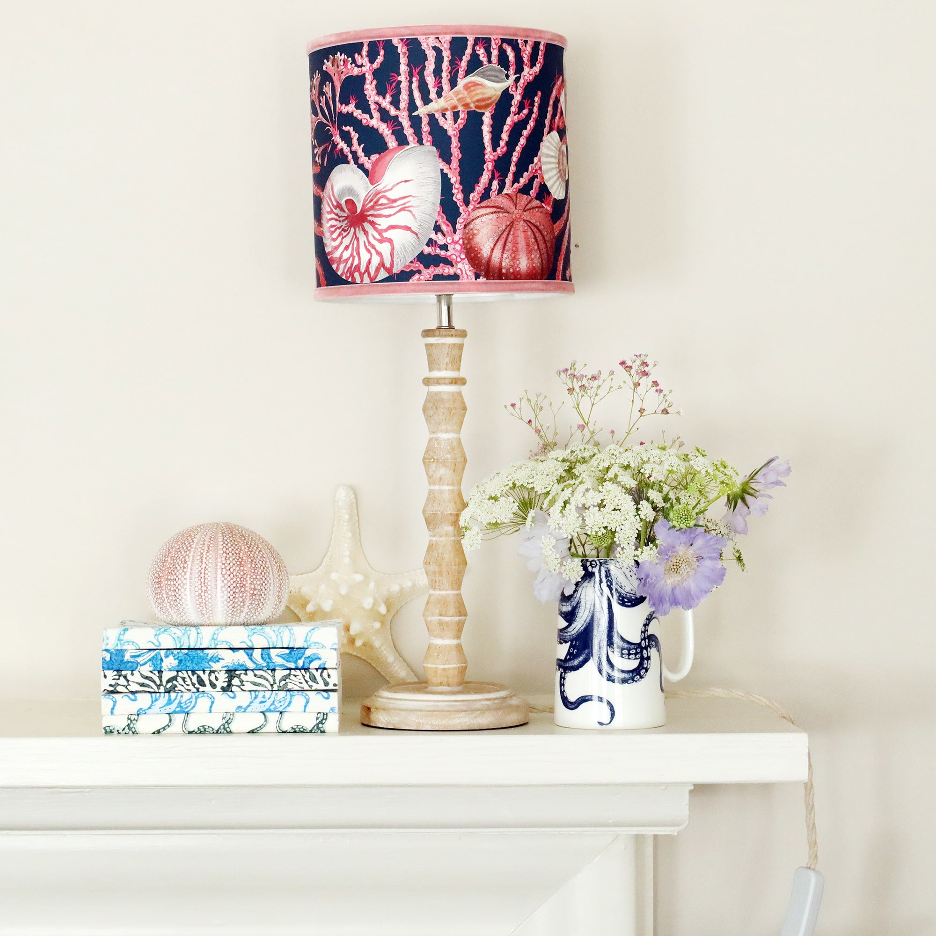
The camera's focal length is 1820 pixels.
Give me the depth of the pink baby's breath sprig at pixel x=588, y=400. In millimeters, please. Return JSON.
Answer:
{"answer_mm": 1579}
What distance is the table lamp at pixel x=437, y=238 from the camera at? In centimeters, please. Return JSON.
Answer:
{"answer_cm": 136.1}
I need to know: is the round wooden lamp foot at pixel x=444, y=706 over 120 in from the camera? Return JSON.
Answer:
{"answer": false}
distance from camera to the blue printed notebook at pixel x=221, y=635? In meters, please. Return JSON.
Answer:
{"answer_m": 1.382}
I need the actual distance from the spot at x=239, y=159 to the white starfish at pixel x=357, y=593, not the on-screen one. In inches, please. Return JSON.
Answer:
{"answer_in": 15.4}
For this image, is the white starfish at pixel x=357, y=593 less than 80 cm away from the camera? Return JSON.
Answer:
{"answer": false}
